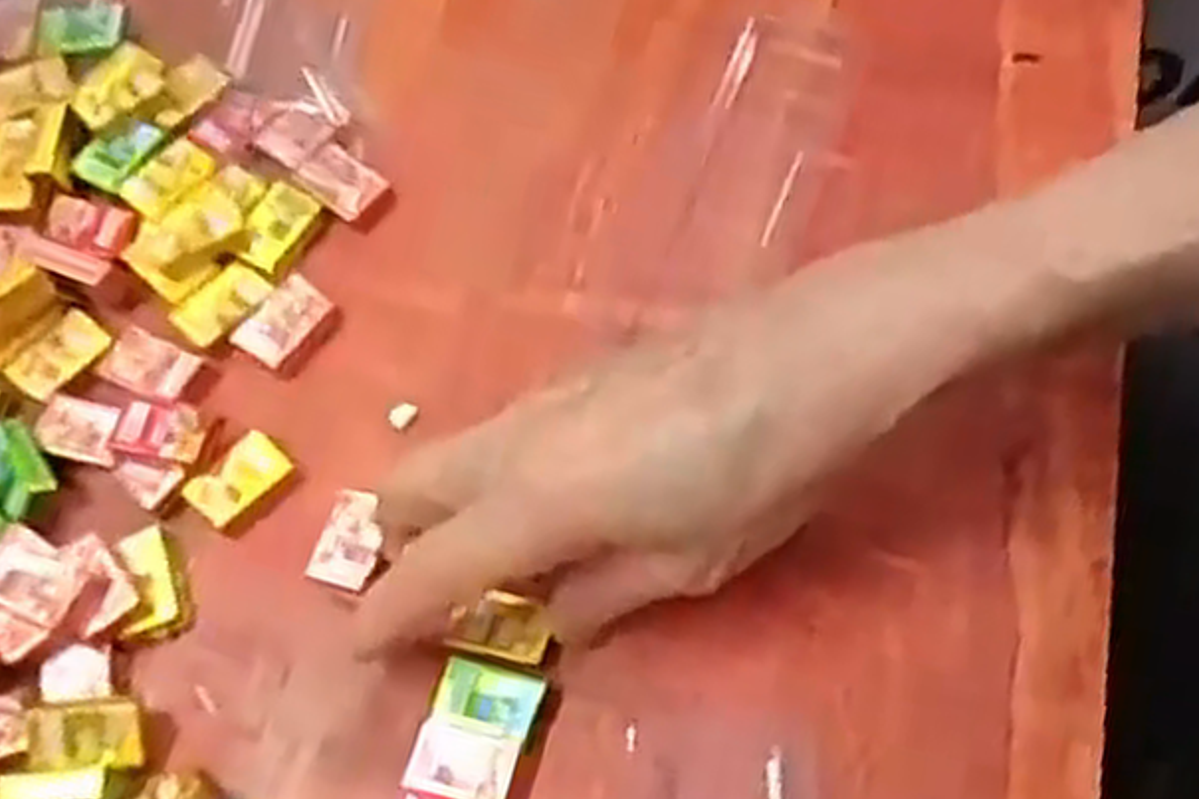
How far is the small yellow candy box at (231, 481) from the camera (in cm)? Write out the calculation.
Endpoints: (200, 517), (281, 446)
True size ≈ 2.8 cm
Size in the image = √((281 − 200)² + (517 − 446)²) = 108 px
Focal length ≈ 1540 px
Distance from the camera = focal length × true size / size in the image = 1540 × 2.8 / 108 = 39.9 cm
